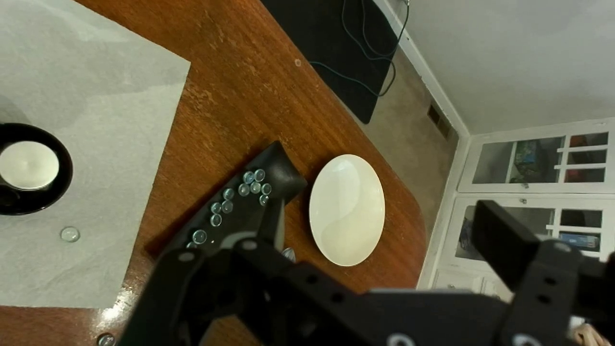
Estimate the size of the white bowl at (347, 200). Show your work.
Physical span ≈ 21.9 cm
Opposite edges: (346, 154), (346, 265)
Apparent span = 265 - 154 = 111 px
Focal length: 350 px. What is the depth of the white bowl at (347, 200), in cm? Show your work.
Distance = focal length * physical span / apparent span = 350 * 21.9 / 111 = 69.1 cm
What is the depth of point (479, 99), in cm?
241.4
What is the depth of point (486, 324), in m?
0.09
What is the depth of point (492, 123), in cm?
256.5
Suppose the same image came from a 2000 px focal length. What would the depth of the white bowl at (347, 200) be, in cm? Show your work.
Distance = focal length * physical span / apparent span = 2000 * 21.9 / 111 = 394.6 cm
